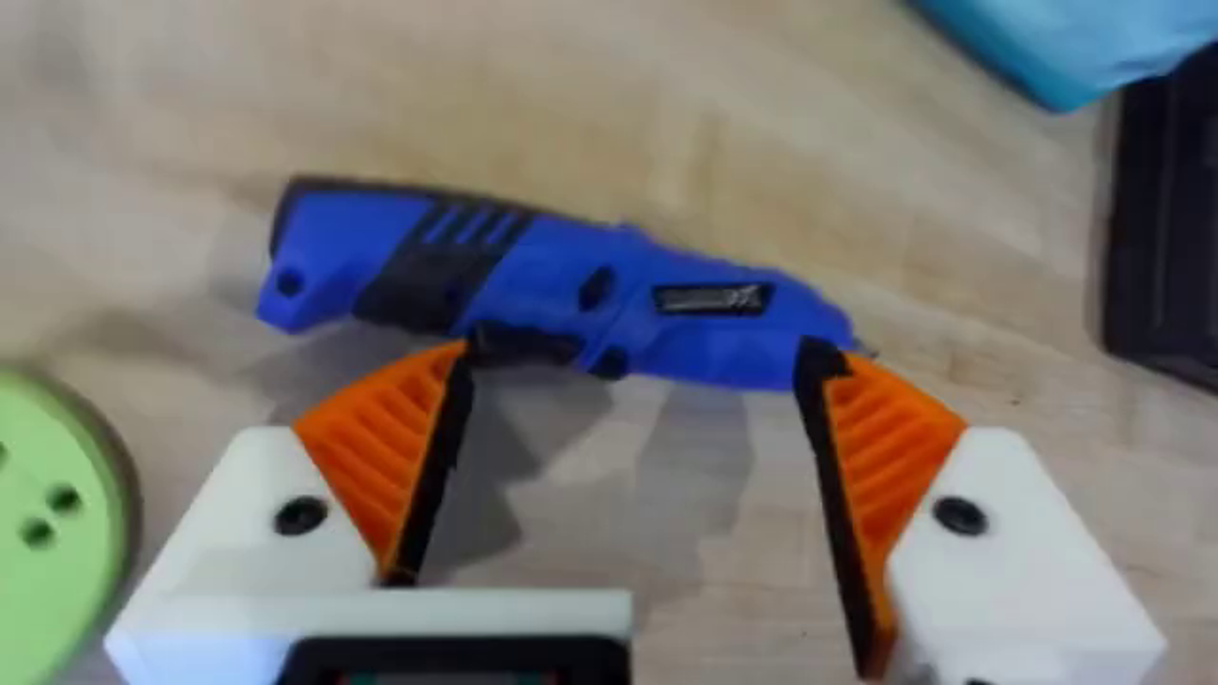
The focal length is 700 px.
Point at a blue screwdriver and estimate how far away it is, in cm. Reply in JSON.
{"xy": [543, 303], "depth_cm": 20.0}
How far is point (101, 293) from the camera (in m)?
0.185
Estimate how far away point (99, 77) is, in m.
0.184
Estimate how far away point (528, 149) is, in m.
0.242
